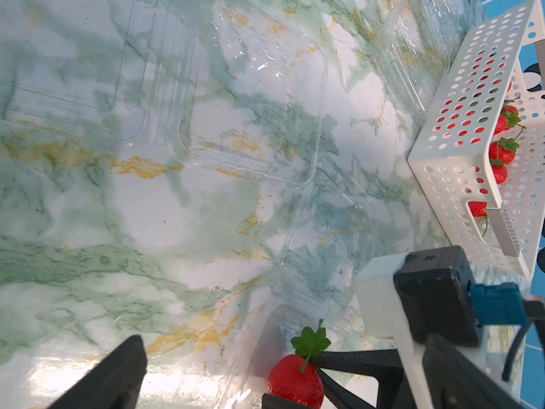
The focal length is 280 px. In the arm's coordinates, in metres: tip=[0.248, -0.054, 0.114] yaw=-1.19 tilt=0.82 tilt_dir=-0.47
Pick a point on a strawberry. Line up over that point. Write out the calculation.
Strawberry: pixel (295, 383)
Where the gripper would land: (174, 281)
Offset right in the image: about 0.069 m
Offset up in the image: about -0.068 m
Image right, in the arm's axes = (cos(yaw), sin(yaw)) = (cos(-1.19), sin(-1.19)) = (0.372, -0.928)
Image up, in the arm's axes = (-sin(yaw), cos(yaw)) = (0.928, 0.372)
Move = offset right * image right + offset up * image up = 0.069 * (0.372, -0.928) + (-0.068) * (0.928, 0.372) = (-0.037, -0.089) m
Goal = tip + move = (0.248, -0.054) + (-0.037, -0.089) = (0.211, -0.143) m
Distance to move = sqrt((-0.037)^2 + (-0.089)^2) = 0.096 m
Already lined up (within 0.02 m)? 0.096 >= 0.02, so no
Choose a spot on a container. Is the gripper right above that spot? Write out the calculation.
Container: pixel (249, 126)
Where the gripper would land: (174, 281)
Offset right in the image: about 0.052 m
Offset up in the image: about 0.097 m
Image right, in the arm's axes = (cos(yaw), sin(yaw)) = (cos(-1.19), sin(-1.19)) = (0.372, -0.928)
Image up, in the arm's axes = (-sin(yaw), cos(yaw)) = (0.928, 0.372)
Move = offset right * image right + offset up * image up = 0.052 * (0.372, -0.928) + 0.097 * (0.928, 0.372) = (0.109, -0.012) m
Goal = tip + move = (0.248, -0.054) + (0.109, -0.012) = (0.357, -0.066) m
Distance to move = sqrt(0.109^2 + (-0.012)^2) = 0.110 m
Lined up (within 0.02 m)? 0.110 >= 0.02, so no
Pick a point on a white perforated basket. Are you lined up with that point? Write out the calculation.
White perforated basket: pixel (450, 163)
Where the gripper would land: (174, 281)
Offset right in the image: about 0.259 m
Offset up in the image: about 0.081 m
Image right, in the arm's axes = (cos(yaw), sin(yaw)) = (cos(-1.19), sin(-1.19)) = (0.372, -0.928)
Image up, in the arm's axes = (-sin(yaw), cos(yaw)) = (0.928, 0.372)
Move = offset right * image right + offset up * image up = 0.259 * (0.372, -0.928) + 0.081 * (0.928, 0.372) = (0.172, -0.210) m
Goal = tip + move = (0.248, -0.054) + (0.172, -0.210) = (0.420, -0.264) m
Distance to move = sqrt(0.172^2 + (-0.210)^2) = 0.271 m
Lined up (within 0.02 m)? 0.271 >= 0.02, so no
